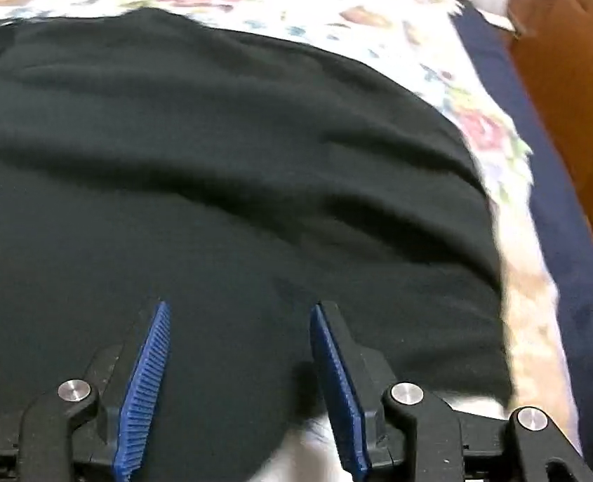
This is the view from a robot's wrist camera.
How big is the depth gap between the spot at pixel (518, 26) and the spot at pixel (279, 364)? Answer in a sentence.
It's 60.3 inches deeper.
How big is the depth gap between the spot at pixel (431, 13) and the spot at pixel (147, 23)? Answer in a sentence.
It's 31.9 inches deeper.
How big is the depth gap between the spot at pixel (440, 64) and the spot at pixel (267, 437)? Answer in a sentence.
It's 30.0 inches deeper.
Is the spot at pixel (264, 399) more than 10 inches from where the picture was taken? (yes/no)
No.
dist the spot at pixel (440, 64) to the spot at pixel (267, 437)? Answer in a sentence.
That's roughly 37.4 inches.
